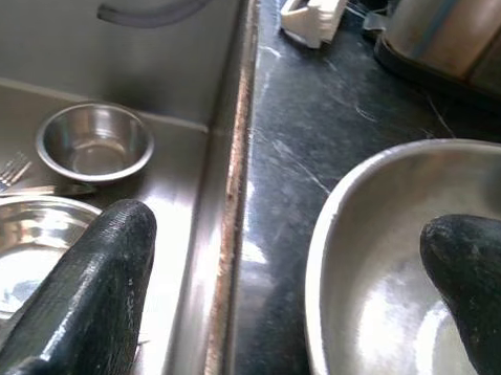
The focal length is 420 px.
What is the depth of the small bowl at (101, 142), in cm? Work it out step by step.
True size ≈ 11.9 cm
Edges: (36, 142), (153, 142)
Apparent size = 153 − 36 = 117 px
Distance from the camera = focal length × true size ÷ apparent size = 420 × 11.9 ÷ 117 = 42.7 cm
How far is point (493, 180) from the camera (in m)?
0.160
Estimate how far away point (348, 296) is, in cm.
13.4
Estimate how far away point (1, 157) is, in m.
0.439
